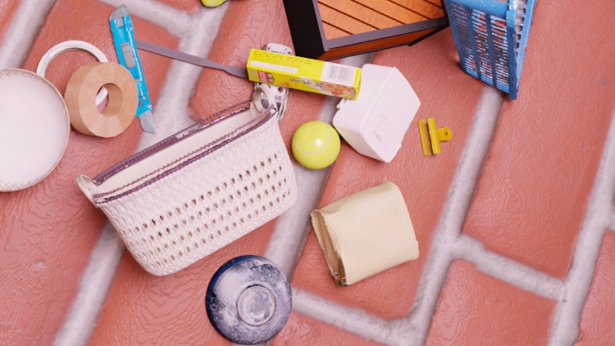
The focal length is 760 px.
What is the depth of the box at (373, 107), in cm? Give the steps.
Edges: (397, 68), (356, 151)
Real span ~ 12.6 cm
Span in pixels = sqrt((397 - 356)**2 + (151 - 68)**2) = 93 px
Distance = focal length * real span / span in pixels = 760 * 12.6 / 93 = 103.0 cm
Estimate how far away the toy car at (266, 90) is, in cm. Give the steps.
Edges: (279, 43), (265, 110)
Real span ~ 9.2 cm
Span in pixels = sqrt((279 - 265)**2 + (110 - 43)**2) = 68 px
Distance = focal length * real span / span in pixels = 760 * 9.2 / 68 = 102.8 cm
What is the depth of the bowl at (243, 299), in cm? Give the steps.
Edges: (248, 255), (248, 344)
Real span ~ 11.4 cm
Span in pixels = 344 - 255 = 89 px
Distance = focal length * real span / span in pixels = 760 * 11.4 / 89 = 97.3 cm
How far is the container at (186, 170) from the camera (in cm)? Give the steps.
Edges: (84, 195), (286, 90)
Real span ~ 27.7 cm
Span in pixels = sqrt((286 - 84)**2 + (195 - 90)**2) = 228 px
Distance = focal length * real span / span in pixels = 760 * 27.7 / 228 = 92.3 cm
